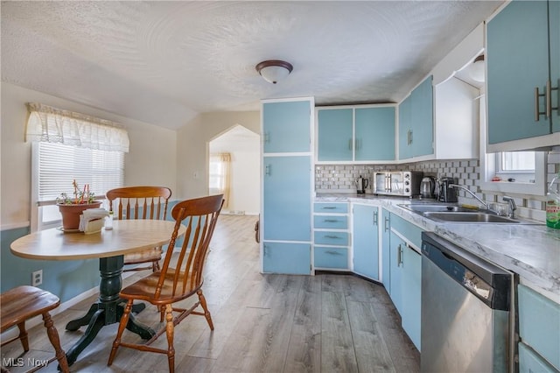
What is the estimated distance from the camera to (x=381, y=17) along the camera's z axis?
1532 mm

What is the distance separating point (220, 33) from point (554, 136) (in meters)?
1.85

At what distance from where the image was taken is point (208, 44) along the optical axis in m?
1.83

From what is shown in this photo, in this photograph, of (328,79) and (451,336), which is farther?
(328,79)

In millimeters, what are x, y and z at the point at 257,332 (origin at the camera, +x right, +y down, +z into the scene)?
(-168, 1095, 1884)

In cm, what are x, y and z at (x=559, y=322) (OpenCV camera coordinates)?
(71, 35, 64)

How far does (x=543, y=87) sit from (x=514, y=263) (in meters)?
0.78

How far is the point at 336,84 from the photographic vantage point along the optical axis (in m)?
2.65

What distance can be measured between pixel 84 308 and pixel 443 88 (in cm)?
362

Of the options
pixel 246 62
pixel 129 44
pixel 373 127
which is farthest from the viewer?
pixel 373 127

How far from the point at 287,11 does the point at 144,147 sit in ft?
8.74

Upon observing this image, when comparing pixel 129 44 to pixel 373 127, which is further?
pixel 373 127

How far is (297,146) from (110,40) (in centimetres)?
192

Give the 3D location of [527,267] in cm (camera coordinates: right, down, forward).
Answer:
(74, 24, 75)

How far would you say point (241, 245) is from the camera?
14.1 feet

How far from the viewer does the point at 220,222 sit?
6473mm

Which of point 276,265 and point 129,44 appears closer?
point 129,44

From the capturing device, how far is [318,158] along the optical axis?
10.7 ft

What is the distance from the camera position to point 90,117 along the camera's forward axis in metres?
2.55

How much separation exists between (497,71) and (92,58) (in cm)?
278

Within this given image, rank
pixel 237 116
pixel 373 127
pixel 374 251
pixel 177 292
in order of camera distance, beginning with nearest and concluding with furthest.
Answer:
pixel 177 292, pixel 374 251, pixel 373 127, pixel 237 116

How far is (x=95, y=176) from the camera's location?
2715mm

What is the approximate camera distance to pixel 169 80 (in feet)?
8.25
